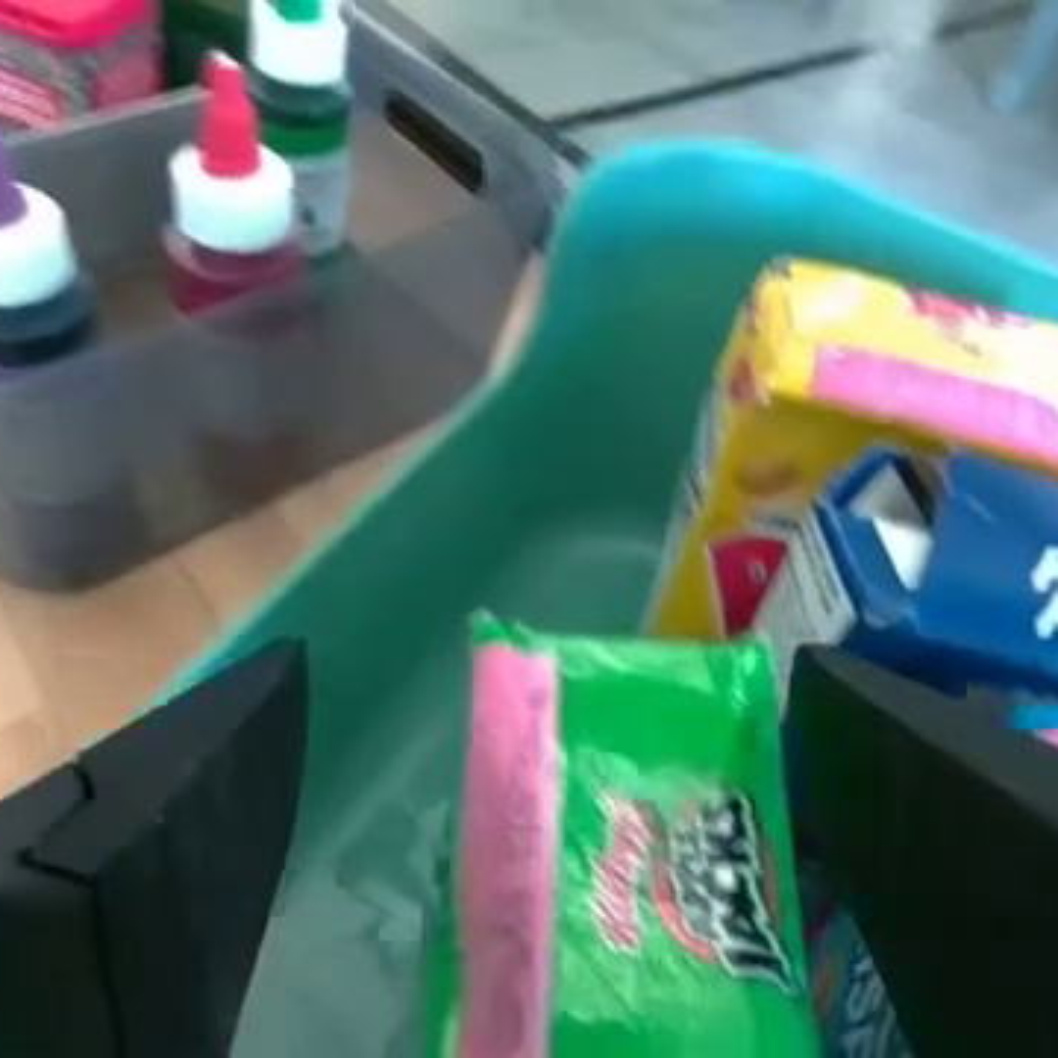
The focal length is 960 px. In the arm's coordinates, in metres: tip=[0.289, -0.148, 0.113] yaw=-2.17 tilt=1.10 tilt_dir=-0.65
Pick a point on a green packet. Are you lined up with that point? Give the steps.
Green packet: pixel (612, 930)
Spot straight below the gripper: (559, 686)
Gap right in the image: about 0.004 m
Gap up in the image: about -0.026 m
Image right, in the arm's axes = (cos(yaw), sin(yaw)) = (cos(-2.17), sin(-2.17)) = (-0.564, -0.826)
Image up, in the arm's axes = (-sin(yaw), cos(yaw)) = (0.826, -0.564)
Move = gap right * image right + gap up * image up = 0.004 * (-0.564, -0.826) + (-0.026) * (0.826, -0.564) = (-0.024, 0.011) m
Goal = tip + move = (0.289, -0.148) + (-0.024, 0.011) = (0.265, -0.137) m
Length of the move = sqrt((-0.024)^2 + 0.011^2) = 0.026 m
Lined up (within 0.02 m)? 0.026 >= 0.02, so no
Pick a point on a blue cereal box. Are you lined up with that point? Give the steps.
Blue cereal box: pixel (991, 577)
Spot straight below the gripper: (559, 686)
Gap right in the image: about 0.060 m
Gap up in the image: about 0.020 m
Image right, in the arm's axes = (cos(yaw), sin(yaw)) = (cos(-2.17), sin(-2.17)) = (-0.564, -0.826)
Image up, in the arm's axes = (-sin(yaw), cos(yaw)) = (0.826, -0.564)
Move = gap right * image right + gap up * image up = 0.060 * (-0.564, -0.826) + 0.020 * (0.826, -0.564) = (-0.017, -0.061) m
Goal = tip + move = (0.289, -0.148) + (-0.017, -0.061) = (0.272, -0.209) m
Length of the move = sqrt((-0.017)^2 + (-0.061)^2) = 0.063 m
Lined up (within 0.02 m)? 0.063 >= 0.02, so no
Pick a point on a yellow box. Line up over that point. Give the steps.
Yellow box: pixel (868, 362)
Spot straight below the gripper: (559, 686)
Gap right in the image: about 0.059 m
Gap up in the image: about 0.072 m
Image right, in the arm's axes = (cos(yaw), sin(yaw)) = (cos(-2.17), sin(-2.17)) = (-0.564, -0.826)
Image up, in the arm's axes = (-sin(yaw), cos(yaw)) = (0.826, -0.564)
Move = gap right * image right + gap up * image up = 0.059 * (-0.564, -0.826) + 0.072 * (0.826, -0.564) = (0.026, -0.089) m
Goal = tip + move = (0.289, -0.148) + (0.026, -0.089) = (0.315, -0.237) m
Length of the move = sqrt(0.026^2 + (-0.089)^2) = 0.093 m
Already lined up (within 0.02 m)? 0.093 >= 0.02, so no
